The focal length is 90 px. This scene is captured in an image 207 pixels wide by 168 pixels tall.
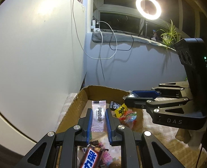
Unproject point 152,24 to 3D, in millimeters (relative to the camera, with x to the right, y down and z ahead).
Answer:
(623, -762, 770)

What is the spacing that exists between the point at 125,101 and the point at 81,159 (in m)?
0.126

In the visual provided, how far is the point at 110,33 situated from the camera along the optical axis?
52.7 centimetres

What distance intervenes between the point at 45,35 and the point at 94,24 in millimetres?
641

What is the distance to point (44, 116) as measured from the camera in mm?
159

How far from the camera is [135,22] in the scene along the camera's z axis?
1046 mm

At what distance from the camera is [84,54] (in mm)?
576

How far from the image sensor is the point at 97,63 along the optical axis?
671mm

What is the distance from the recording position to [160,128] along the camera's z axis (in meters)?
0.208

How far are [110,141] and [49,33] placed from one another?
239 millimetres

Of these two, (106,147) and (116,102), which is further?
(116,102)

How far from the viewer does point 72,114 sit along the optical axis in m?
0.196

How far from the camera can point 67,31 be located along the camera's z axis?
0.256m

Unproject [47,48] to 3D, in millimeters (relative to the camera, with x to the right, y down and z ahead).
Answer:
(-132, -88, 163)

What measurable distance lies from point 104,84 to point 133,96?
63.2 cm

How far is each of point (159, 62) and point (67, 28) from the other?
73.4cm

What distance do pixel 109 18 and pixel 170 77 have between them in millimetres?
1157

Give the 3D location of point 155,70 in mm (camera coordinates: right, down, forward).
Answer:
(473, -128, 679)

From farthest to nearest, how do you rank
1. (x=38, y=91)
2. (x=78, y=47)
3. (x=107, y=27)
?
(x=107, y=27) > (x=78, y=47) > (x=38, y=91)

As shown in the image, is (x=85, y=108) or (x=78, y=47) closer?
(x=85, y=108)

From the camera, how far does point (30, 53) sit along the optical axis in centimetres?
10.7

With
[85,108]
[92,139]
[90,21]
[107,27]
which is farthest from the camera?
[107,27]
